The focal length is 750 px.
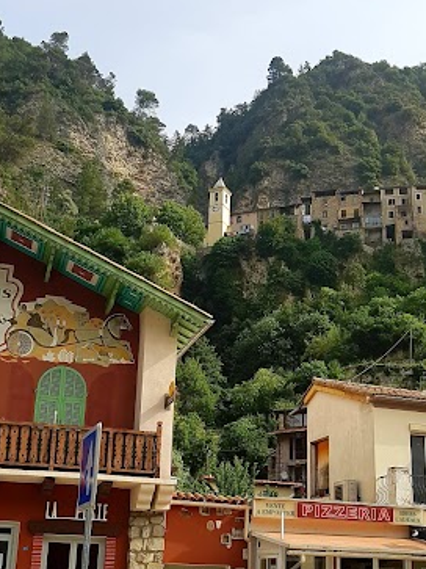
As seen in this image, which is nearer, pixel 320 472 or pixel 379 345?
pixel 320 472

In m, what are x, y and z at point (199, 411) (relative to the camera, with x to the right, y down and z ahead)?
(-1.06, 10.13, 59.51)

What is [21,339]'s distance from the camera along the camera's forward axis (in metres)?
16.7

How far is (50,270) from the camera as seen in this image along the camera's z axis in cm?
1733

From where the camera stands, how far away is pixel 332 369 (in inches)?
2470

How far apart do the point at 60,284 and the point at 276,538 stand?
7.53 m

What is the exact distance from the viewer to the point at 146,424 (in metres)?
16.3

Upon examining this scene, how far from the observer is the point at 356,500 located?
20.8m

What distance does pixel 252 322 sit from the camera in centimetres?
7696

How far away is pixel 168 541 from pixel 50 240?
7.13 metres

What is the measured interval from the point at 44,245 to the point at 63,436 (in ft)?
14.3

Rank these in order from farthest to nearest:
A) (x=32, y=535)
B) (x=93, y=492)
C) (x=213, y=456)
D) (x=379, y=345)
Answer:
(x=379, y=345) → (x=213, y=456) → (x=32, y=535) → (x=93, y=492)

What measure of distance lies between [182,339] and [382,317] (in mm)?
51951

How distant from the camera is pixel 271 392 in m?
61.7

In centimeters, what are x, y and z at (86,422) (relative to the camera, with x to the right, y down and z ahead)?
(-278, 303, 1632)

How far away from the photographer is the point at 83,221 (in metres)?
73.3

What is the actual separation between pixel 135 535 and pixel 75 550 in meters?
1.30

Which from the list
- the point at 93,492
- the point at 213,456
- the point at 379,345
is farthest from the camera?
the point at 379,345

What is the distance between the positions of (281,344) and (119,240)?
17.8 metres

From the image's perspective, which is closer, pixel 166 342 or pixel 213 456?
pixel 166 342

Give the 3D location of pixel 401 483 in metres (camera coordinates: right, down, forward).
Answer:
(5.09, 5.37, 20.13)

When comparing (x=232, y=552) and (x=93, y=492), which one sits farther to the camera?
(x=232, y=552)

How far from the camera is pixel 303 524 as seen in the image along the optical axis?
17486mm
